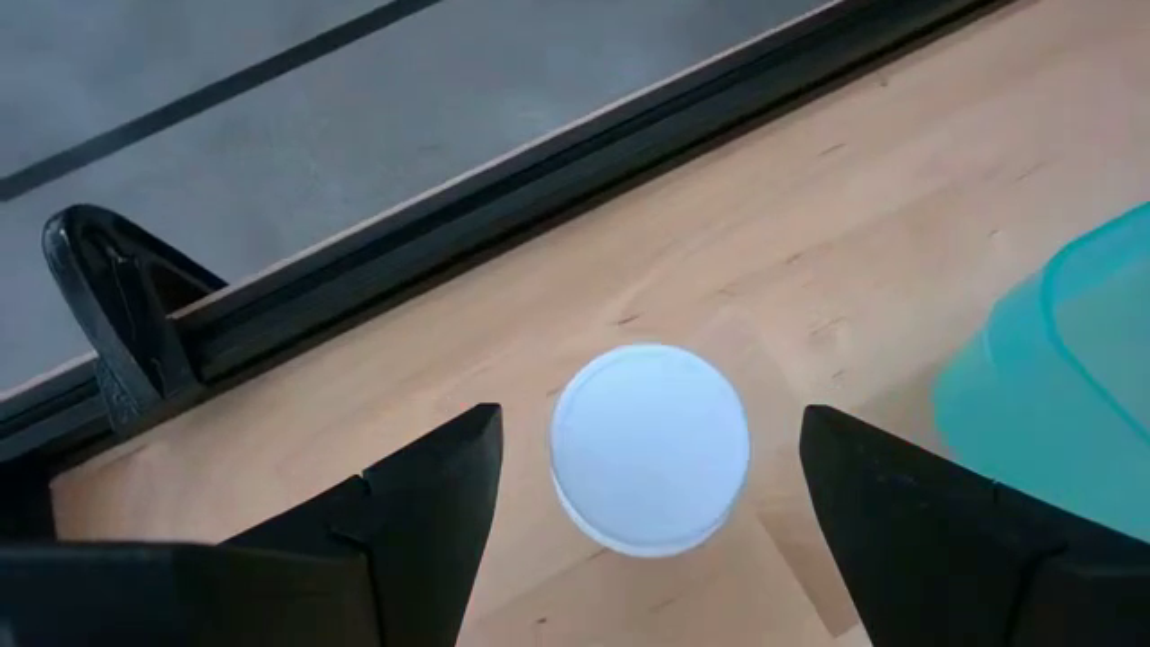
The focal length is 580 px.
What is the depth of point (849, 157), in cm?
20.5
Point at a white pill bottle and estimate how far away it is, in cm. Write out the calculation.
Position in the image: (649, 448)
Endpoints: (649, 342), (649, 556)
Size in pixels = 556 - 342 = 214 px
Real size ~ 4.0 cm
Distance from the camera = focal length * real size / size in pixels = 580 * 4.0 / 214 = 10.8 cm
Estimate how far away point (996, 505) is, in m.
0.065
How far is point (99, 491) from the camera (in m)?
0.177
